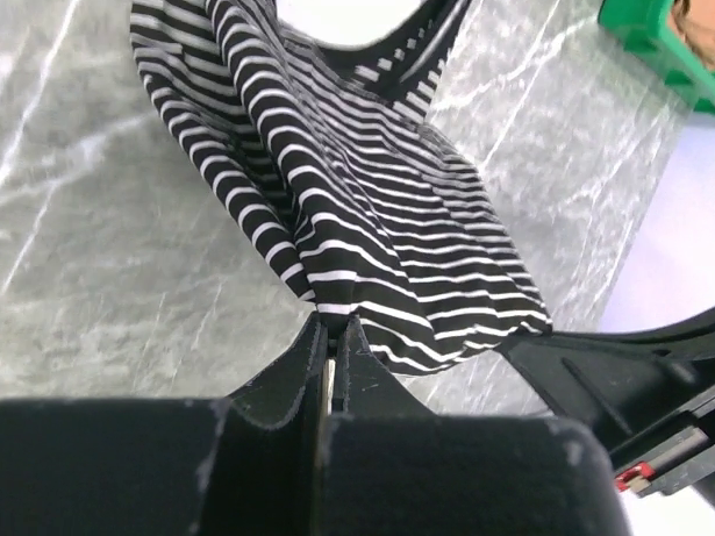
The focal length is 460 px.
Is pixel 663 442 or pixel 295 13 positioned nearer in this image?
pixel 663 442

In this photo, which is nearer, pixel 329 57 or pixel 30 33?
pixel 30 33

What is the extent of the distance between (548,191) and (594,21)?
16.0 cm

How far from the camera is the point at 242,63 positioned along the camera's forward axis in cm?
17.0

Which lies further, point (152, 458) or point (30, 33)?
point (30, 33)

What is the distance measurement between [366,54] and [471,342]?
0.612ft

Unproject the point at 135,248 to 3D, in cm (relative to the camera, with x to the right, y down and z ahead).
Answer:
(-12.0, -1.1, 24.4)

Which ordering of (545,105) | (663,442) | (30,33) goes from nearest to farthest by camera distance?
(30,33) < (663,442) < (545,105)

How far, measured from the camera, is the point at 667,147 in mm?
626

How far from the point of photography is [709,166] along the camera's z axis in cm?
63.6

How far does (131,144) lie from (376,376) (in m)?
0.20

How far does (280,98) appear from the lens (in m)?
0.17

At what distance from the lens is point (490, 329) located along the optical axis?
23.5cm

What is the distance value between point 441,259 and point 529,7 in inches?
10.05

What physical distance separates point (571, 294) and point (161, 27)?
0.57m

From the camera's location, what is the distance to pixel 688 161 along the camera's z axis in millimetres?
653

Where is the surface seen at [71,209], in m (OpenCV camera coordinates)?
(-0.139, -0.028, 0.219)

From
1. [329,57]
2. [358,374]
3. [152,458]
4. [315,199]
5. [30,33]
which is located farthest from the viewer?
[329,57]

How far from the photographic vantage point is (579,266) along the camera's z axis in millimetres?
590

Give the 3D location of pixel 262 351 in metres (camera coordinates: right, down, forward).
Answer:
(-0.068, 0.059, 0.322)

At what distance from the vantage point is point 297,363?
98mm

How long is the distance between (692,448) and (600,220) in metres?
0.42

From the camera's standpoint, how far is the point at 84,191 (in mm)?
219
